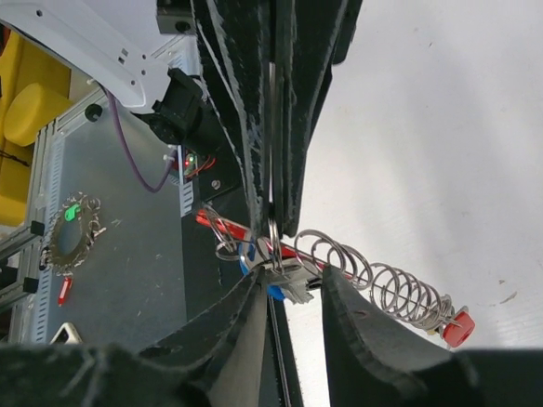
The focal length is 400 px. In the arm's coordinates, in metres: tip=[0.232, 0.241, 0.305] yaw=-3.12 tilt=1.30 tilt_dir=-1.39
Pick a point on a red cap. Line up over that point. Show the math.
Red cap: pixel (456, 334)
Spot straight below the gripper: (304, 279)
Error right in the image ≈ 0.015 m
Error up in the image ≈ 0.005 m (as if seen from straight overhead; perspective puts the point's pixel below the landing spot)
Image right, in the arm's axes = (cos(yaw), sin(yaw)) = (cos(-3.12), sin(-3.12)) = (-1.000, -0.022)
Image up, in the arm's axes = (-sin(yaw), cos(yaw)) = (0.022, -1.000)
Move = error right × image right + error up × image up = 0.015 × (-1.000, -0.022) + 0.005 × (0.022, -1.000) = (-0.015, -0.005) m
Goal = tip + move = (0.232, 0.241) + (-0.015, -0.005) = (0.217, 0.236) m
Length of the move = √((-0.015)² + (-0.005)²) = 0.016 m
Lined up before the move (within 0.02 m)? 0.016 < 0.02, so yes
